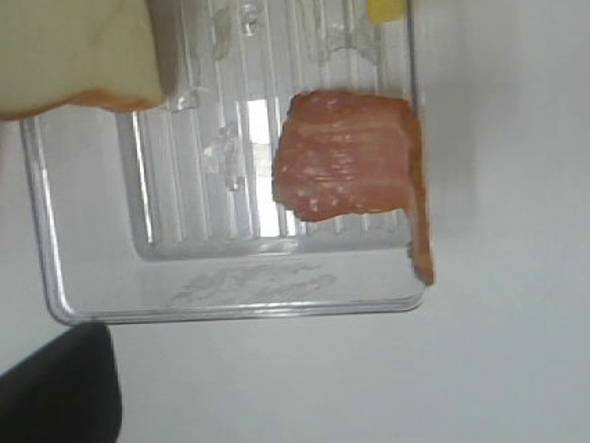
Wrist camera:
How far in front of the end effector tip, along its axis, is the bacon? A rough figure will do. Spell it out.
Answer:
six inches
